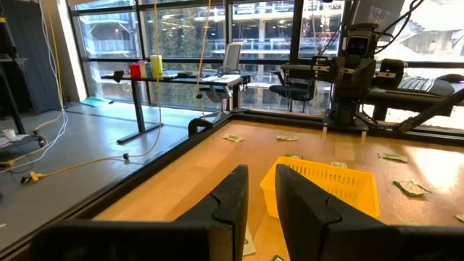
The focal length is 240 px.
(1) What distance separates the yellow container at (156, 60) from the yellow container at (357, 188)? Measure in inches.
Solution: 91.0 inches.
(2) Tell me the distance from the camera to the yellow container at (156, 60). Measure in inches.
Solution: 91.1 inches.
